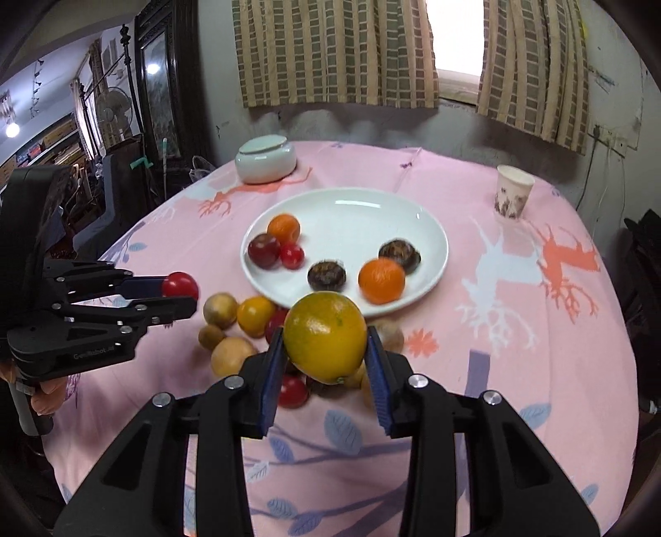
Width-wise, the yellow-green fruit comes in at 3.6 centimetres.
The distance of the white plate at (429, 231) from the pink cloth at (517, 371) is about 20.7 centimetres.
